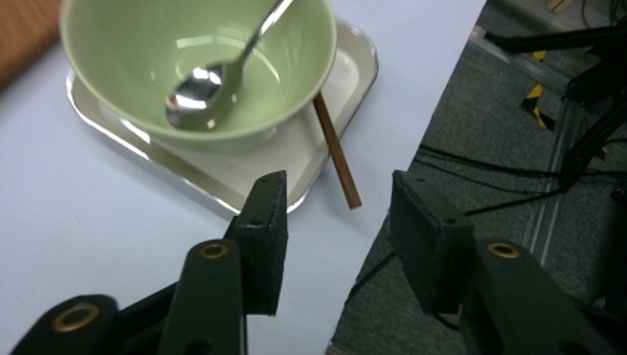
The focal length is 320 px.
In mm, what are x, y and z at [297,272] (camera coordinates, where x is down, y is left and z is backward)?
(55, 8, -184)

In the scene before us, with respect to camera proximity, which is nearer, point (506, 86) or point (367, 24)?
point (367, 24)

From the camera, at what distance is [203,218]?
0.606 ft

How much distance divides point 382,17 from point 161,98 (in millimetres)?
179

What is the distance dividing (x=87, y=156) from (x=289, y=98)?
12.2cm

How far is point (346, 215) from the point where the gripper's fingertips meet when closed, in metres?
0.09

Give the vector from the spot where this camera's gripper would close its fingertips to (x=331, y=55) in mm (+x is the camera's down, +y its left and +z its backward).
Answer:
(-65, -1, -42)

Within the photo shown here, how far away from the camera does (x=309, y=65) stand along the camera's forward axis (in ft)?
0.58

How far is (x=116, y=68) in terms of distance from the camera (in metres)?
0.16

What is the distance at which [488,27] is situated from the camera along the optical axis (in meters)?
1.14

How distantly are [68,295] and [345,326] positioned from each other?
72.2 centimetres

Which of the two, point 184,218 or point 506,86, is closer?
point 184,218

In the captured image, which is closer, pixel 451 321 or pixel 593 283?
pixel 451 321

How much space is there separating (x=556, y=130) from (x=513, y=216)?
0.36m

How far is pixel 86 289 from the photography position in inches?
6.45

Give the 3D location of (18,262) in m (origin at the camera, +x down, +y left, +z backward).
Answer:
(0.044, 0.150, -0.163)

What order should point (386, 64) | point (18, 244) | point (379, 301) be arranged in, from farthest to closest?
point (379, 301)
point (386, 64)
point (18, 244)

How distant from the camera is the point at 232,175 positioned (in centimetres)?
19.5

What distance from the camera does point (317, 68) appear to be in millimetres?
164

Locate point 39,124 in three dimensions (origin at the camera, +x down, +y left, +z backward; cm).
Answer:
(-3.0, 15.9, -18.5)

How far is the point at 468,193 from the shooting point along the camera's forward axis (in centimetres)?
93.7

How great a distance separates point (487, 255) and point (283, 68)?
170 mm

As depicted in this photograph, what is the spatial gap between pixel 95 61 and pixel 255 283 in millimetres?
135

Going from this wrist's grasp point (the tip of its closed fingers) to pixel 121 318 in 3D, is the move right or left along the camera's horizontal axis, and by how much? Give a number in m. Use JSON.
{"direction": "left", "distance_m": 0.045}

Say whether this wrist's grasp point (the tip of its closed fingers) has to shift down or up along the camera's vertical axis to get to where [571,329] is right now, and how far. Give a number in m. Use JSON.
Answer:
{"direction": "down", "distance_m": 0.017}

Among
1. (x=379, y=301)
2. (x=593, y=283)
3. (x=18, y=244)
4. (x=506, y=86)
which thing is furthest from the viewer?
(x=506, y=86)

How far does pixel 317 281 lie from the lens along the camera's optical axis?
0.18 metres
